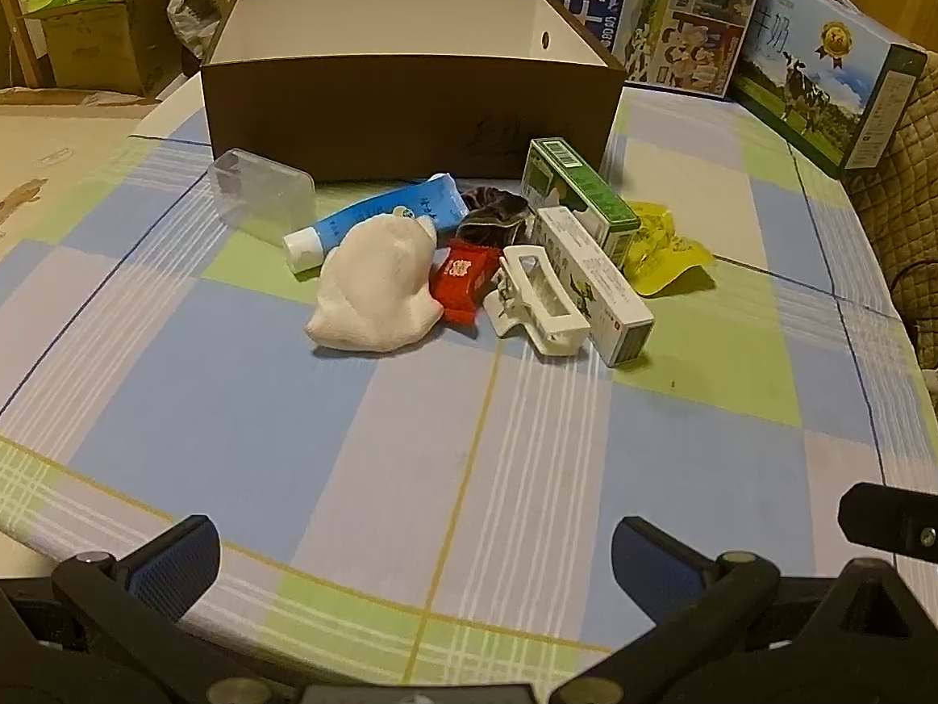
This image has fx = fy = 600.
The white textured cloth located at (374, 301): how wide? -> 71 mm
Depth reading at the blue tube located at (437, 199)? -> 447 mm
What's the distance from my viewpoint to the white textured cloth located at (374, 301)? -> 365 mm
